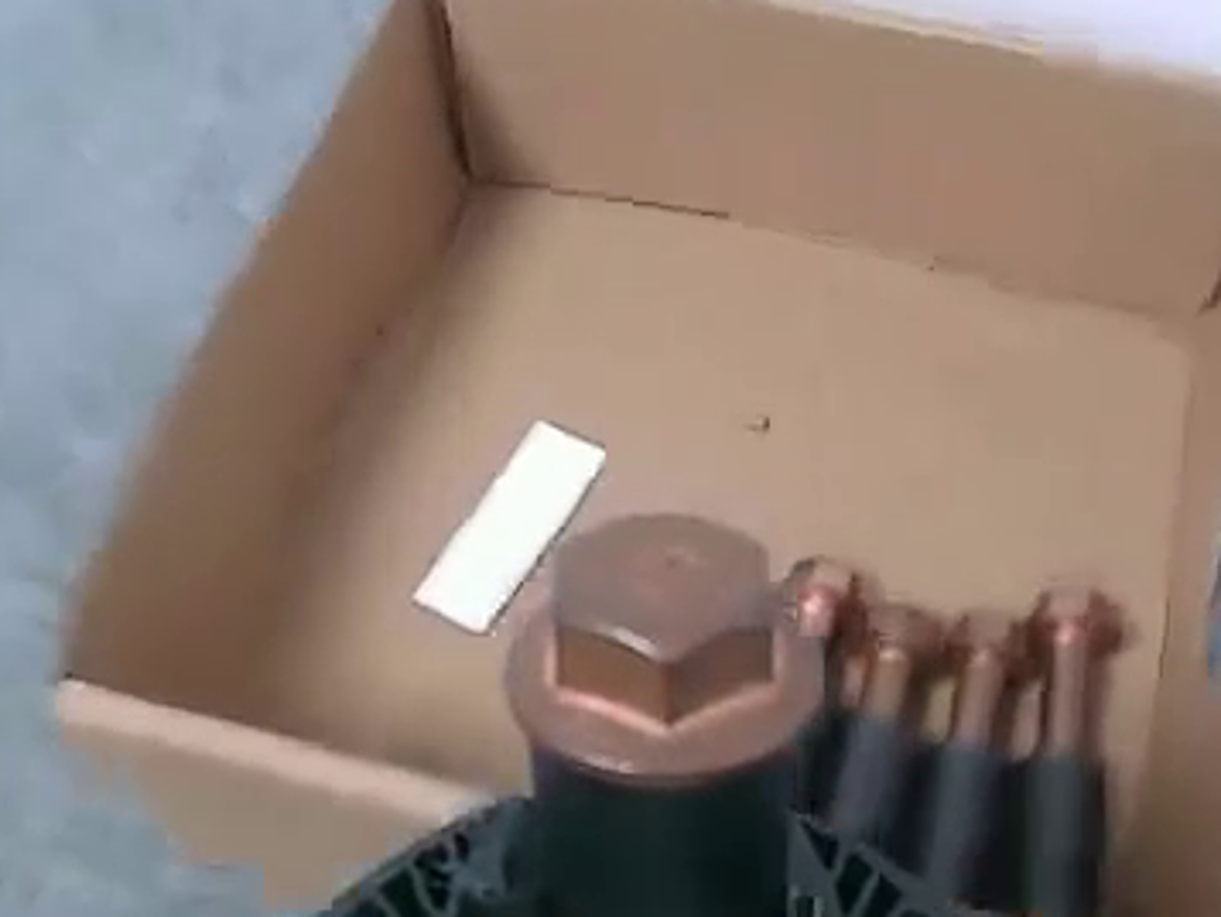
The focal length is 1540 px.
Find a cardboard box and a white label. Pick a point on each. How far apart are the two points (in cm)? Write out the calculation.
Cardboard box: pixel (275, 313), depth ≈ 30.0 cm
White label: pixel (514, 525), depth ≈ 33.2 cm
Difference across the image ≈ 5.7 cm
Depth difference = 33.2 - 30.0 = 3.2 cm
Straight-line distance = √(difference across the image² + depth difference²) = √(5.7² + 3.2²) = 6.5 cm
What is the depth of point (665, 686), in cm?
10.2
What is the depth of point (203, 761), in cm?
24.0
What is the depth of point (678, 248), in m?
0.375
